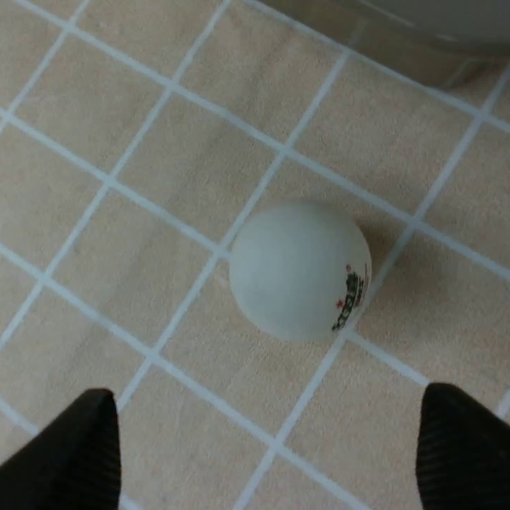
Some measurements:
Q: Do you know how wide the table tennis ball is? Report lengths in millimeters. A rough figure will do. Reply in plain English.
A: It's about 39 millimetres across.
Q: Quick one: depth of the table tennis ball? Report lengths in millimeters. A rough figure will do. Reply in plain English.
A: Roughly 166 millimetres.
